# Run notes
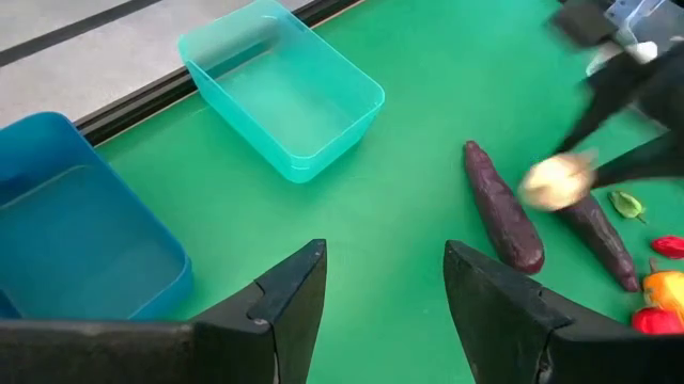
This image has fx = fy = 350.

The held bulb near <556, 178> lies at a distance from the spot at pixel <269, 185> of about 0.254 m.
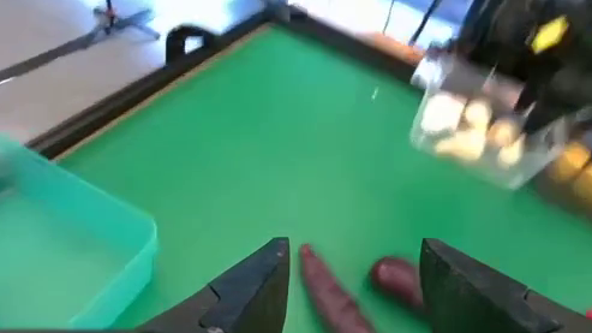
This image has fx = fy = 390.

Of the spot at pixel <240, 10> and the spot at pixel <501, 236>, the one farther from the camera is the spot at pixel <240, 10>.
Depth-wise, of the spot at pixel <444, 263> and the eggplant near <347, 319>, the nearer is the spot at pixel <444, 263>.
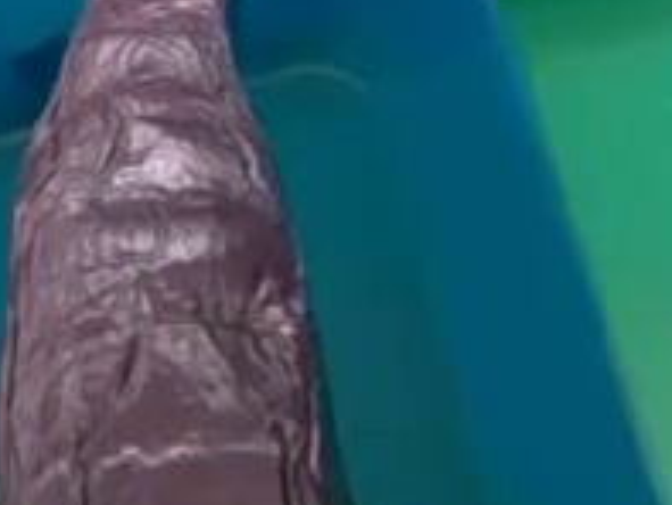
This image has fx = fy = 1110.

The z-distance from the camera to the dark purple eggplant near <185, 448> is 0.091 m.
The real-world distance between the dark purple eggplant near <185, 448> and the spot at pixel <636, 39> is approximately 0.176 m.
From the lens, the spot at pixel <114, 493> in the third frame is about 0.088 m away.
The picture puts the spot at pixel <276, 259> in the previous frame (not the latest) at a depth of 0.089 m.
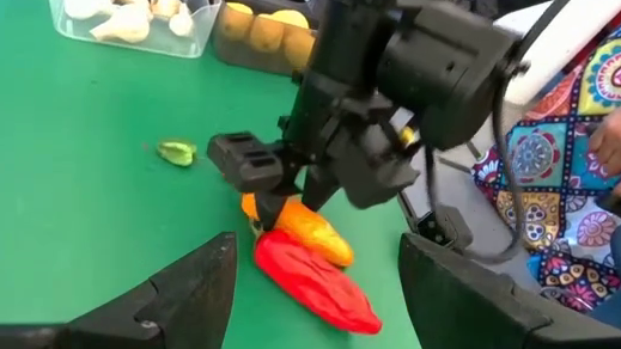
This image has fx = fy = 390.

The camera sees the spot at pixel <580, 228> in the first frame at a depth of 0.376 m.
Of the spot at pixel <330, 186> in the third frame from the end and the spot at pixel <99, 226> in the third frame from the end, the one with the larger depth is the spot at pixel <330, 186> in the third frame from the end.
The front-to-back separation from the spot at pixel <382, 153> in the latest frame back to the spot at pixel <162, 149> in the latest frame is 0.106 m.
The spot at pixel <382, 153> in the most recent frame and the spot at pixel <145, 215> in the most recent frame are 0.208 m apart.
